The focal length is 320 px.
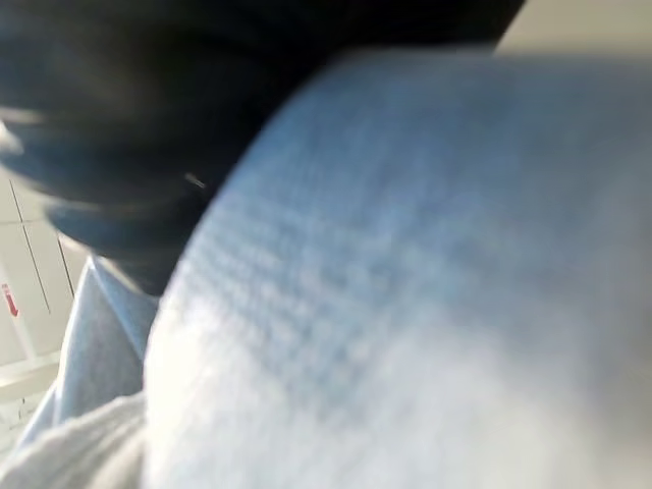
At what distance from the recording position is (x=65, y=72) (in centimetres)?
5.4

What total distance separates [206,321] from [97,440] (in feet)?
0.125

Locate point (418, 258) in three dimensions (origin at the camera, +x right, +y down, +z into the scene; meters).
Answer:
(0.017, 0.000, 0.051)

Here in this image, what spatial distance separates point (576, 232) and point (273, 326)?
0.049 meters

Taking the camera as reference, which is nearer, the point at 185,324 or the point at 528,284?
the point at 528,284

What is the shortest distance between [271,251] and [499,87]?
48mm

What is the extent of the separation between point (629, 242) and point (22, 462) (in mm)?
115

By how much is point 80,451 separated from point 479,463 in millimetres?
79

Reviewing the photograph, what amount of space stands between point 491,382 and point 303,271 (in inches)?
1.33

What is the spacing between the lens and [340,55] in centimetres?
6.6

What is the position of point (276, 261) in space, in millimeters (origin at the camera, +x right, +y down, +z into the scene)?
(-7, 0, 64)

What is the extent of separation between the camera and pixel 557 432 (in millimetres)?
40

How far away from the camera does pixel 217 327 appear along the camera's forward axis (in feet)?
0.218

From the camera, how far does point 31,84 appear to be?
0.056 metres

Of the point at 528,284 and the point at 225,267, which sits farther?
the point at 225,267

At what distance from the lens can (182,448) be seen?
6.0 centimetres

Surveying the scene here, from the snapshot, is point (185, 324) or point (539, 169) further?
point (185, 324)

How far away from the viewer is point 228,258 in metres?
0.070

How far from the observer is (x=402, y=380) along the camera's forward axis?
4.7cm

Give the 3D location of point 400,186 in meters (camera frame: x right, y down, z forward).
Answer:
(0.015, -0.013, 0.055)

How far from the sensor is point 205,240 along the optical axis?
75 mm
